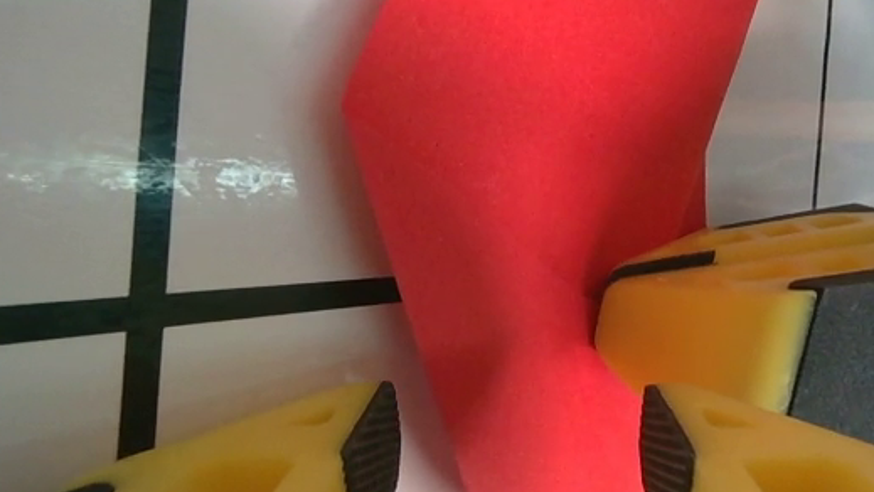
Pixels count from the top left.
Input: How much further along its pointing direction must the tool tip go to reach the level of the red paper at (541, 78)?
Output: Approximately 0.040 metres.
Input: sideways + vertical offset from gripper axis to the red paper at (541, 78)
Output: Right: 0.004 metres, up: 0.036 metres.
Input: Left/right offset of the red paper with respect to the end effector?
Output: Right: 0.004 metres.
